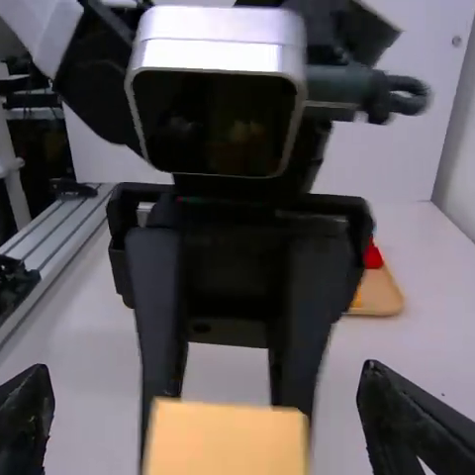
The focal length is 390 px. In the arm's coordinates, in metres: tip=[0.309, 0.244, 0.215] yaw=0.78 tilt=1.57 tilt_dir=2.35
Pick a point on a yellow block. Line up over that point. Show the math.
Yellow block: at (195, 437)
Spot straight below the gripper: below the image
Error right in the image ≈ -0.003 m
Error up in the image ≈ -0.014 m (measured parallel to the ground, though from here the point appears above the landing spot)
Image right, in the arm's axes = (cos(yaw), sin(yaw)) = (cos(0.78), sin(0.78)) = (0.711, 0.703)
Image up, in the arm's axes = (-sin(yaw), cos(yaw)) = (-0.703, 0.711)
Move = error right × image right + error up × image up = -0.003 × (0.711, 0.703) + (-0.014) × (-0.703, 0.711) = (0.008, -0.012) m
New position = tip + move = (0.309, 0.244) + (0.008, -0.012) = (0.317, 0.232) m
Length of the move = √(0.008² + (-0.012)²) = 0.014 m
Already lined up (within 0.02 m)? 0.014 < 0.02, so yes
